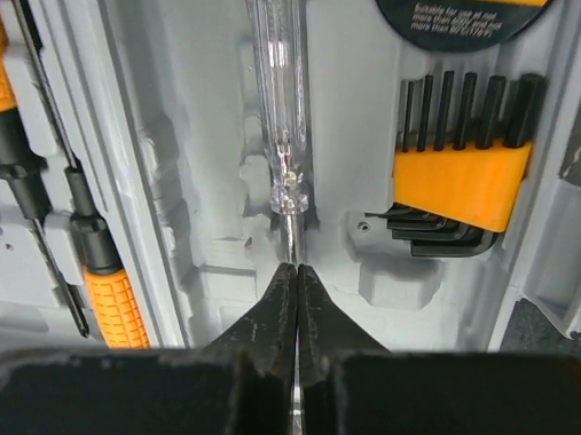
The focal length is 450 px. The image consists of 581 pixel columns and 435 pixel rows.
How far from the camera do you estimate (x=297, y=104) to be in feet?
0.411

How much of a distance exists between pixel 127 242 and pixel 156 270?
15 mm

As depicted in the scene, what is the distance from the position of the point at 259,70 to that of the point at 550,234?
92 millimetres

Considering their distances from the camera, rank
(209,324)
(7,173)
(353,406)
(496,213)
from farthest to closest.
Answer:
1. (209,324)
2. (7,173)
3. (496,213)
4. (353,406)

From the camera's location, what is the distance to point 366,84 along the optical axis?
0.118 meters

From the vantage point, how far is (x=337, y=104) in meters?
0.123

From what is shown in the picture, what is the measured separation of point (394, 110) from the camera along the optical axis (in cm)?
12.1

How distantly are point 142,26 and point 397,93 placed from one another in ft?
0.250

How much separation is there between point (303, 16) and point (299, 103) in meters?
0.022

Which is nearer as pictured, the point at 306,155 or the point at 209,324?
the point at 306,155

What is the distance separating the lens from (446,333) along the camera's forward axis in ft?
0.582

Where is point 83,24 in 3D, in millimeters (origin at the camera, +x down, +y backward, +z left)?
(-52, -121, 55)

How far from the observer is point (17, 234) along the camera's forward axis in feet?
0.570

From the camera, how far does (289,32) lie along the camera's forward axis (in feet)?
0.379

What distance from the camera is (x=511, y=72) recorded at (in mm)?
111

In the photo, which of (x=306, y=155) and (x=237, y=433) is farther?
(x=306, y=155)

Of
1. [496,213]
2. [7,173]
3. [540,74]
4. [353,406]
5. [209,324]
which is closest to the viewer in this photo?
[353,406]

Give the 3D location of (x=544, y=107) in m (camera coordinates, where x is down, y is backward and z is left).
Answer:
(-0.028, -0.111, -0.064)

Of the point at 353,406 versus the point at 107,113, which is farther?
the point at 107,113

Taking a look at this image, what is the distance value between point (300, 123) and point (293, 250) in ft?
0.143

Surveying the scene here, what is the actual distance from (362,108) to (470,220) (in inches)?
1.87

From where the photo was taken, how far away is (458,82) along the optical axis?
0.387 feet

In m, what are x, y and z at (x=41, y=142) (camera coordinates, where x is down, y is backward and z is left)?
(-0.025, -0.149, 0.082)
